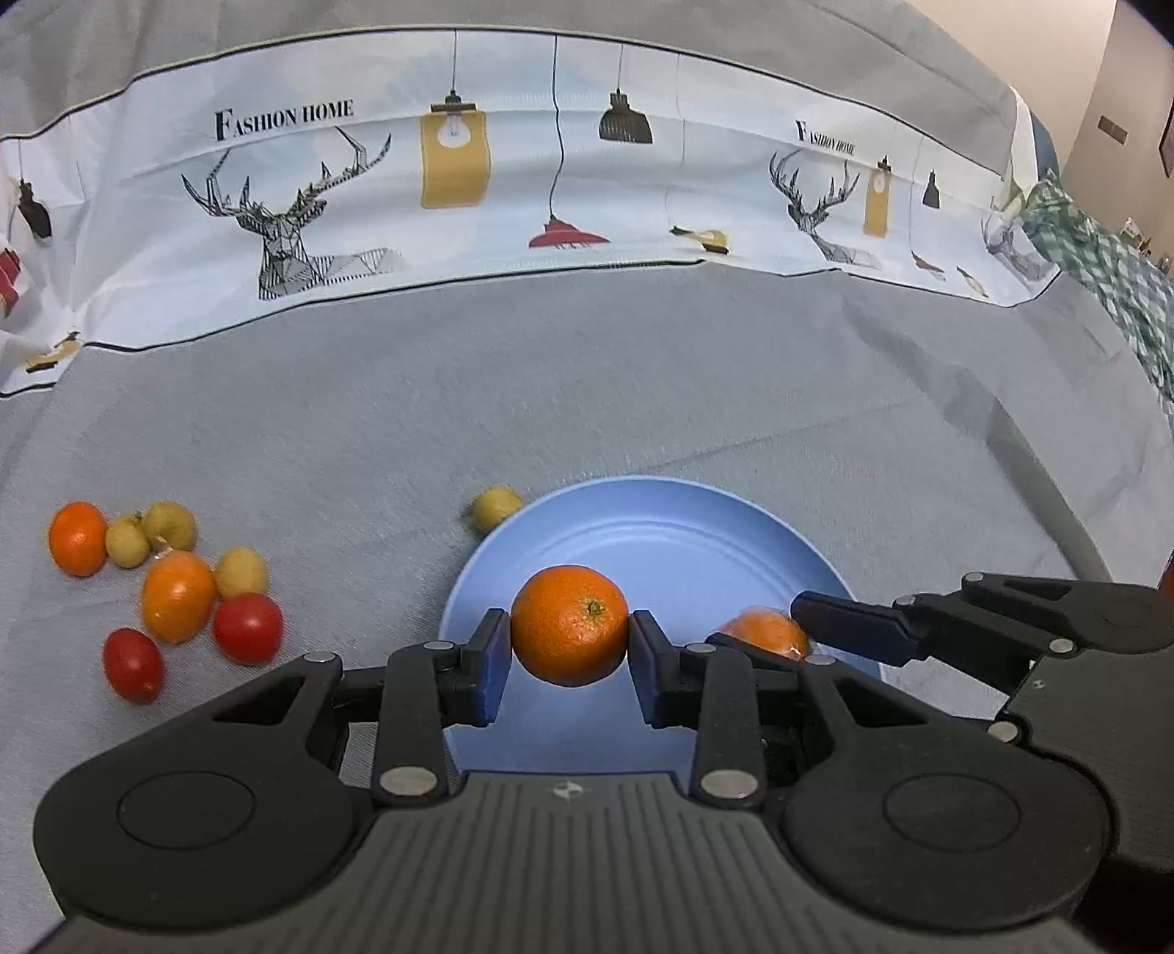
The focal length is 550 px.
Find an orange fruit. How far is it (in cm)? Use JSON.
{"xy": [569, 617], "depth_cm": 14.7}
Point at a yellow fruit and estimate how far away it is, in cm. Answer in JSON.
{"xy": [242, 571], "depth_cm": 20.8}
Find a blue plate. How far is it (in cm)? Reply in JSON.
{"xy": [695, 555], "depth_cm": 27.2}
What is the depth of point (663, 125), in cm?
46.8
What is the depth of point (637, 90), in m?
0.45
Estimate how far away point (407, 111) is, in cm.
38.8
